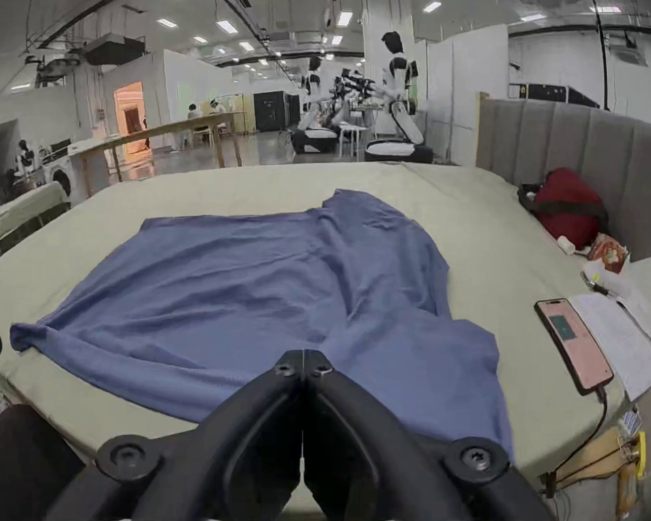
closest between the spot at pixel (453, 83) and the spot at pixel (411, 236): spot at pixel (411, 236)
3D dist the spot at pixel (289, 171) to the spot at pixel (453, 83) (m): 2.983
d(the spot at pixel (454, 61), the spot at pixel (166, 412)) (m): 3.783
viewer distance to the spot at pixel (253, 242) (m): 0.448
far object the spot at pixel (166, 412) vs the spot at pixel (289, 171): spot at pixel (289, 171)
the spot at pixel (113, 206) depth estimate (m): 0.738
